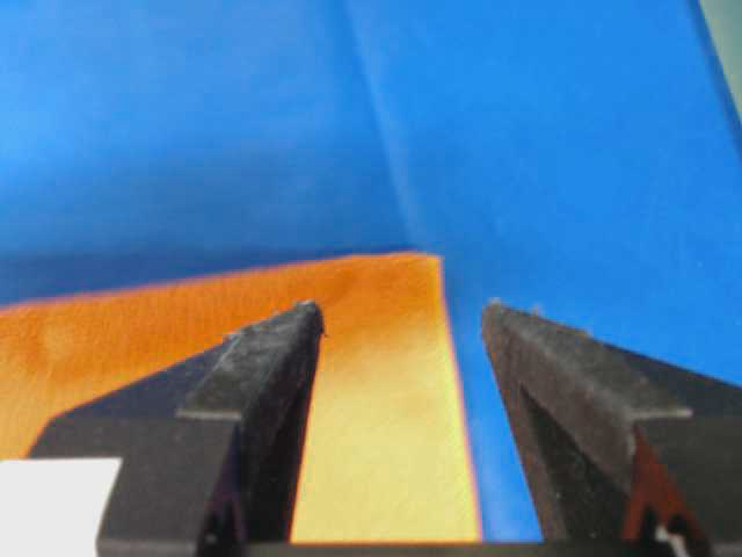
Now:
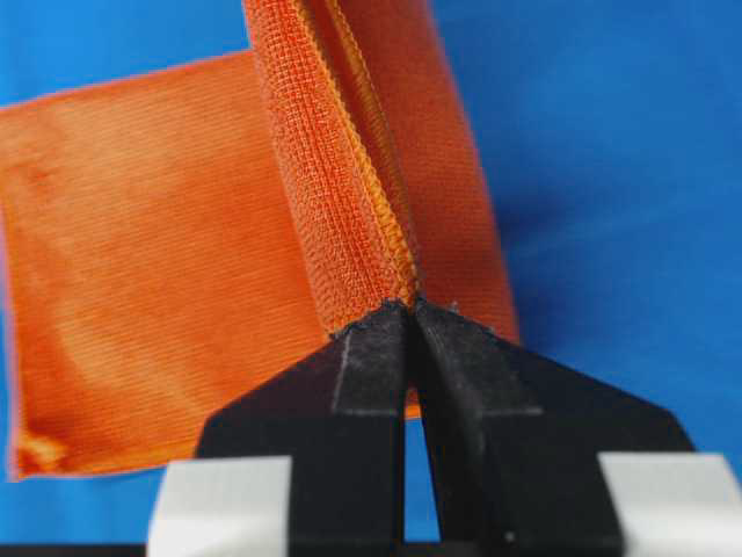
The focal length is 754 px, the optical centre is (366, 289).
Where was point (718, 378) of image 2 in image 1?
out of view
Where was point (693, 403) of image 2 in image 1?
out of view
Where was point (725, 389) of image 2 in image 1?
out of view
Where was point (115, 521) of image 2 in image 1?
out of view
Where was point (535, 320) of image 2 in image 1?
out of view
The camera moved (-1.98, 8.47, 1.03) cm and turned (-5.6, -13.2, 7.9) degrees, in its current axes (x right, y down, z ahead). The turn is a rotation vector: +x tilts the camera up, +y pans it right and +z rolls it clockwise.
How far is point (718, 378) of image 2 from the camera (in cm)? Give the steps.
In image 1: out of view, so can't triangulate
Depth by eye ≈ 24.8 cm
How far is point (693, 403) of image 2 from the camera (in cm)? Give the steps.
In image 1: out of view, so can't triangulate
Depth by eye ≈ 24.6 cm
